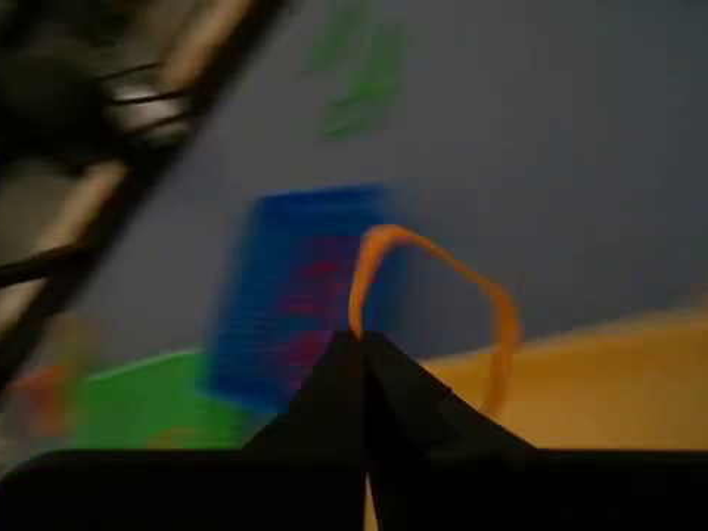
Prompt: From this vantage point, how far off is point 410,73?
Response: 15.8 in

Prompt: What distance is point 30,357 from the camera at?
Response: 23.3 in

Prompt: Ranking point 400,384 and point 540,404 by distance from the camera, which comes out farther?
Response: Point 540,404

